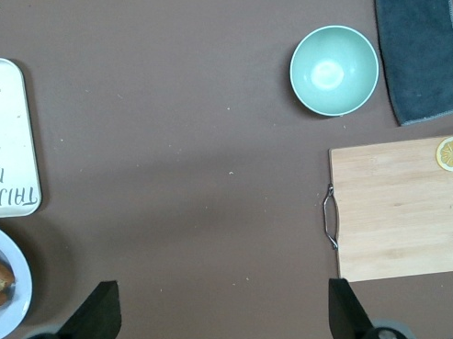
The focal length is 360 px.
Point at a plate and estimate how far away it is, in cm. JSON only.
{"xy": [5, 312], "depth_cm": 61.0}
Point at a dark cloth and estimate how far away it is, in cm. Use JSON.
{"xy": [418, 42], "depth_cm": 57.2}
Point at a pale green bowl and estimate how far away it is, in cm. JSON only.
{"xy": [334, 71], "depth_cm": 57.3}
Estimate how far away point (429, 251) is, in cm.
61.3
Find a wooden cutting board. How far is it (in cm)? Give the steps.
Position in the image: (412, 209)
Endpoints: (424, 139), (438, 272)
Span in pixels = sqrt((438 - 424)**2 + (272 - 139)**2) = 134 px
Real span ~ 23.7 cm
Depth = focal length * real span / span in pixels = 360 * 23.7 / 134 = 63.7 cm
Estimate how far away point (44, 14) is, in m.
0.570
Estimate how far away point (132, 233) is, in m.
0.618
